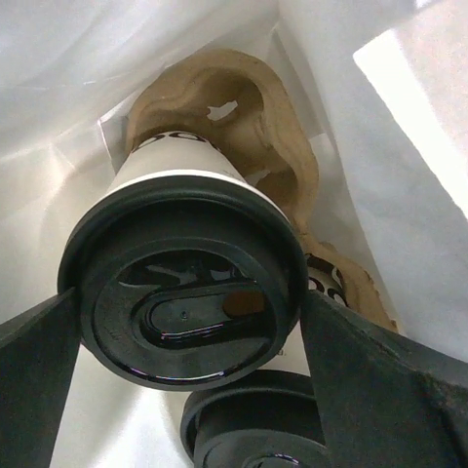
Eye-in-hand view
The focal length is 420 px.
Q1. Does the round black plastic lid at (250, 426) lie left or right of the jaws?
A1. right

